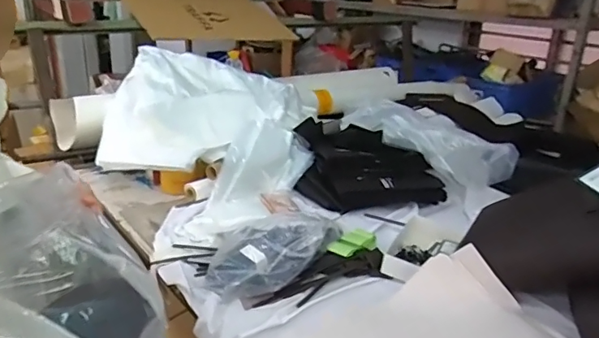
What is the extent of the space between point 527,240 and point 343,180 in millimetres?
571

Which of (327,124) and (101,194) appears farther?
(327,124)

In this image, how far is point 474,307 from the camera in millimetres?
914

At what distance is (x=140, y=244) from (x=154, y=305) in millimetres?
497

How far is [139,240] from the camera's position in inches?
44.19

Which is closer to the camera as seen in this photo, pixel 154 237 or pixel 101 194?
pixel 154 237

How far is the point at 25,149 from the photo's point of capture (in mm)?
2234

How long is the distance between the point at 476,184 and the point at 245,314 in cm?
87.1

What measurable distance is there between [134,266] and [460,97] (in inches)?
79.61

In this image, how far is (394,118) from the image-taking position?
150.4 centimetres

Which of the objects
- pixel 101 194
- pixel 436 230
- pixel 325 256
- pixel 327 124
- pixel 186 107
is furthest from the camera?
pixel 327 124

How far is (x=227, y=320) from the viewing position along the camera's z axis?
2.809 ft

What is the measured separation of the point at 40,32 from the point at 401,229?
1344mm

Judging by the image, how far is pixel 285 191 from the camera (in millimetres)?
1372

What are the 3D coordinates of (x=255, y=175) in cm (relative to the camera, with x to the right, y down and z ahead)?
(-12.3, 1.7, 138.3)

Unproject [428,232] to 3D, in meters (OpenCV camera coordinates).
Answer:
(0.310, 0.154, 1.196)

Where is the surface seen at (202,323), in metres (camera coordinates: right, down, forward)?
(-0.168, 0.267, 0.856)

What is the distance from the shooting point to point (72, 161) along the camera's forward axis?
1.560 m

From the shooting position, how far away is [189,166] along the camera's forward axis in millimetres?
1358

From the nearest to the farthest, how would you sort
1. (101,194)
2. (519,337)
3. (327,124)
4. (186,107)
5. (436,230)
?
(519,337) < (436,230) < (101,194) < (186,107) < (327,124)

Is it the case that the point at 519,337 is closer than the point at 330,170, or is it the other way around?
the point at 519,337

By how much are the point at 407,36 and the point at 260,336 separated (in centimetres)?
229.1

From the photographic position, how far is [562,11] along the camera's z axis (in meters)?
2.535
